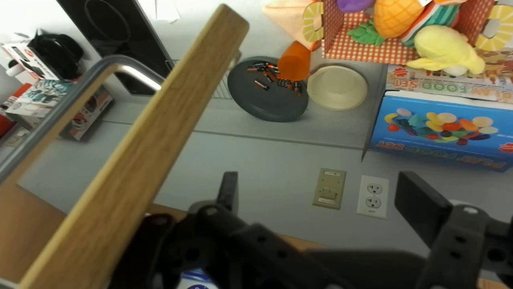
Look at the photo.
Weighing the white outlet against the blue Play Food Set box for camera distance, the nearer is the blue Play Food Set box.
The cream bowl is approximately 16.0 cm in width.
The estimated width of the tan wall plate is 7.3 cm.
As far as I can tell, the dark dish is 97.8 cm from the camera.
Between the orange cup and the wooden door, the one that lies farther from the camera is the orange cup.
Comparing how far the checked basket and the tan wall plate are from the camera, the nearer is the checked basket.
